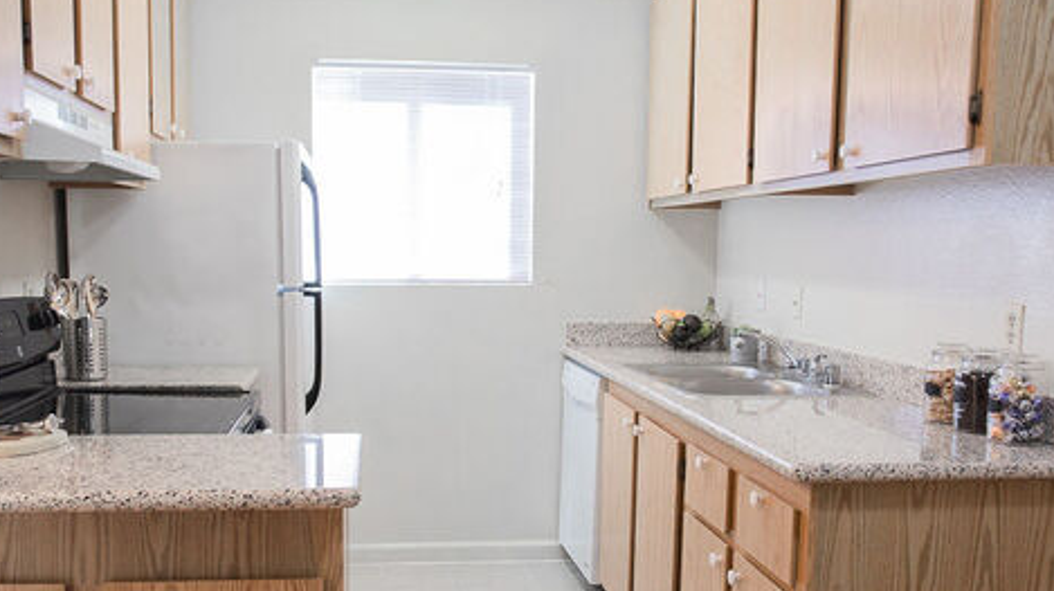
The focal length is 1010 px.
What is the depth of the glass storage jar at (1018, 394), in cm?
207.0
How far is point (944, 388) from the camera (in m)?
2.303
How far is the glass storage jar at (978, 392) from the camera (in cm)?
218.8
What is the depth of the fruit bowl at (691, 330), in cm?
386.9
